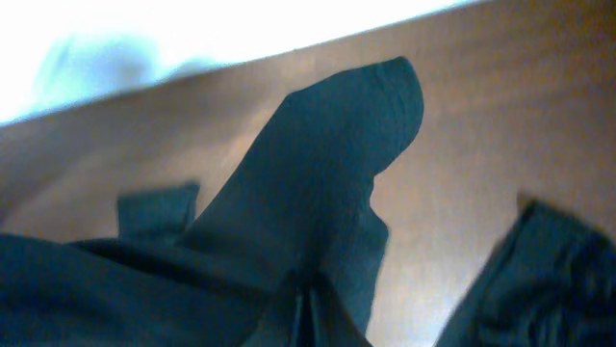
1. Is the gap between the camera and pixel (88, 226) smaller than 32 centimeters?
No.
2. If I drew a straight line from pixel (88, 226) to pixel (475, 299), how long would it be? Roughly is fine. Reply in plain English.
52 centimeters
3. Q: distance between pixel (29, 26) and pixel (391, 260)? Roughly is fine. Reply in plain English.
That's roughly 49 centimeters.
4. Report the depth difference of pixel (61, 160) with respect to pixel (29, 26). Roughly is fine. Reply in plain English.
Pixel (61, 160) sits 13 centimeters further back.
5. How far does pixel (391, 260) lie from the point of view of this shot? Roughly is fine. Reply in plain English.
Pixel (391, 260) sits about 37 centimeters away.
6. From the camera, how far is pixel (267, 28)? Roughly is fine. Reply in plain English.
It's about 41 centimeters away.
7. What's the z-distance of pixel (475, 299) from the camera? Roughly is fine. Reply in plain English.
I'd say 35 centimeters.
